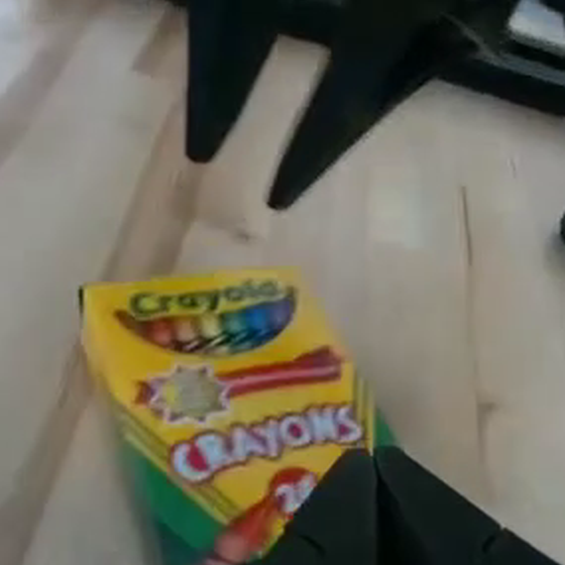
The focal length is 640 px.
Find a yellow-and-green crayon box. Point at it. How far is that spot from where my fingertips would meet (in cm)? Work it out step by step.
Where the fingertips would meet: at (374, 471), depth ≈ 11.0 cm
Yellow-and-green crayon box: at (223, 365), depth ≈ 18.4 cm
Ahead = object depth - fingertip depth = 18.4 - 11.0 = 7.4 cm
Right of the fingertips ≈ -3.6 cm
Down from the fingertips ≈ -1.7 cm
Straight-line distance = √(ahead² + right² + down²) = √(7.4² + (-3.6)² + (-1.7)²) = 8.4 cm
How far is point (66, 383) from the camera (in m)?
0.200
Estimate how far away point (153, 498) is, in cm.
15.4
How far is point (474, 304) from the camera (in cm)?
27.4
